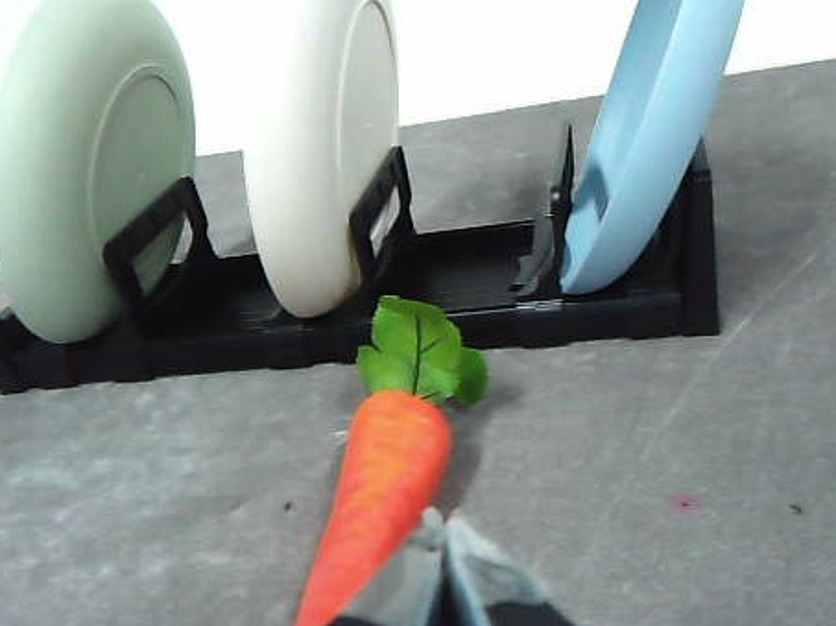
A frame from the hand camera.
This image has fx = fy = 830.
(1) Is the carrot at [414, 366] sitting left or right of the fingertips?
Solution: It's left for the carrot at [414, 366].
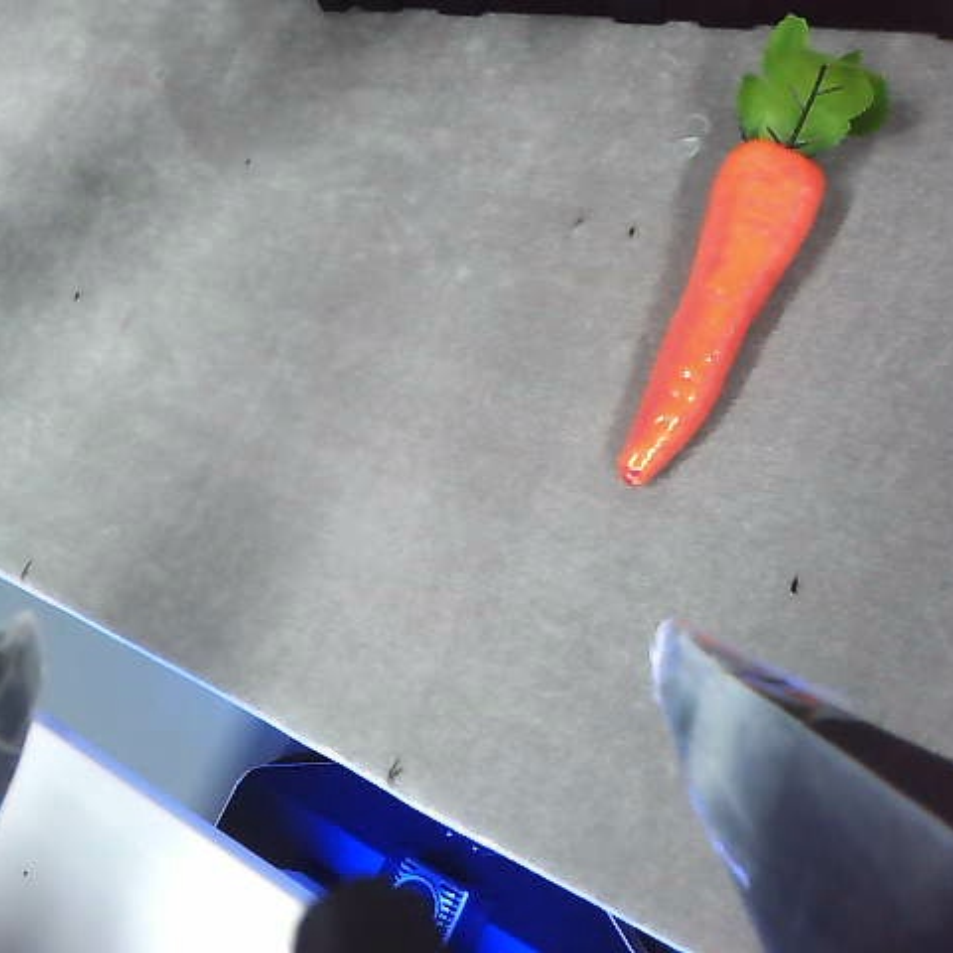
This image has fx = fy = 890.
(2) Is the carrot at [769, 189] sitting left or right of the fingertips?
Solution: It's right for the carrot at [769, 189].
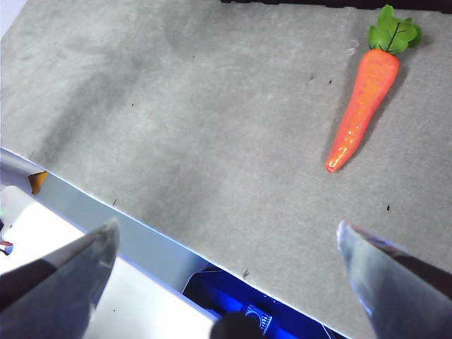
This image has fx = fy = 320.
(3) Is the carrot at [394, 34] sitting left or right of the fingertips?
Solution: It's right for the carrot at [394, 34].
